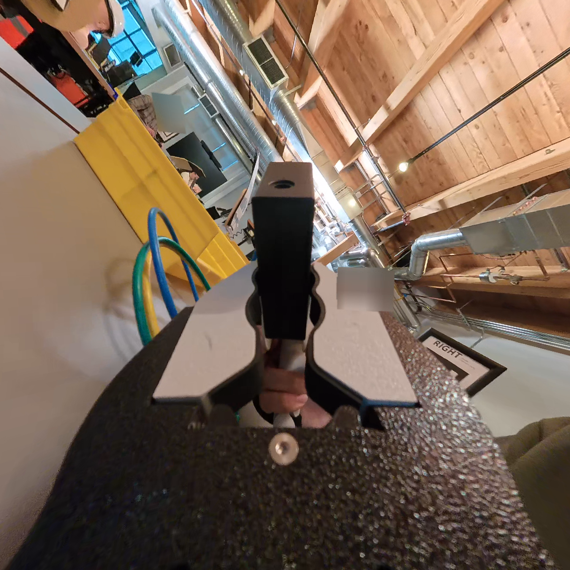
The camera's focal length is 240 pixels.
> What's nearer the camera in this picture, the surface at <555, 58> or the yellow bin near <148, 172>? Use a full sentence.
When the surface at <555, 58> and the yellow bin near <148, 172> are compared by distance to the camera, the closer is the yellow bin near <148, 172>.
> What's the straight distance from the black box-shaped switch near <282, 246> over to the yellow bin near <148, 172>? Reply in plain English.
Straight-line distance, the black box-shaped switch near <282, 246> to the yellow bin near <148, 172>: 35.5 cm.
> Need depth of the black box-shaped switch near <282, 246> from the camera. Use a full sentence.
The camera's distance to the black box-shaped switch near <282, 246> comes out to 10.6 cm.
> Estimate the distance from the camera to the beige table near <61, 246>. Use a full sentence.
Measured from the camera, the beige table near <61, 246> is 17.9 cm away.
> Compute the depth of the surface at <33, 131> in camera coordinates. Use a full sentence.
The surface at <33, 131> appears at a camera distance of 27.0 cm.
